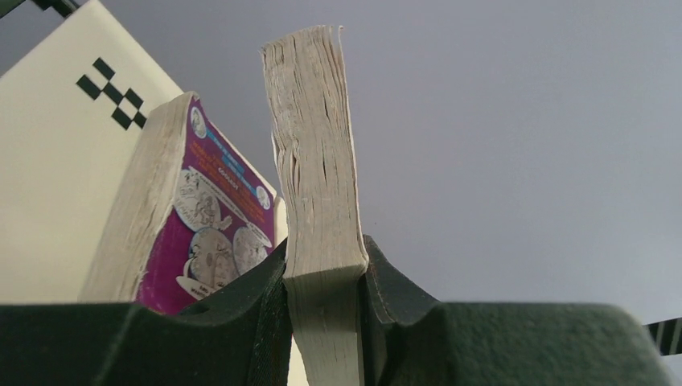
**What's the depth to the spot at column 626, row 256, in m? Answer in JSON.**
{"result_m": 0.675}

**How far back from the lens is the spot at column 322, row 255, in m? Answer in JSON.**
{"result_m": 0.106}

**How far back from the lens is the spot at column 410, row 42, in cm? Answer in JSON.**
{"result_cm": 42.9}

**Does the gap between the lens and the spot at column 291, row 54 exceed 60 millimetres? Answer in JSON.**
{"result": true}

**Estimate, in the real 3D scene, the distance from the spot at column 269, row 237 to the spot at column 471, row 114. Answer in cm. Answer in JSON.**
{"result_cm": 33.9}

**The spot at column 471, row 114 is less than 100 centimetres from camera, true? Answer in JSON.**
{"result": true}

